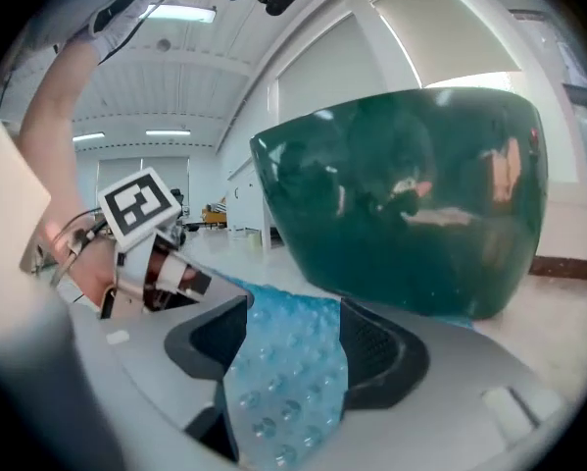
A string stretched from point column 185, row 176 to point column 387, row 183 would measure 5769mm.
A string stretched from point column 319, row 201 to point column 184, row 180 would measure 5569mm.
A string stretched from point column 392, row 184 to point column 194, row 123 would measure 4613mm.
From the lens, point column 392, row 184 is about 277mm away.
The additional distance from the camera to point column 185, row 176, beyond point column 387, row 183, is 3863mm.
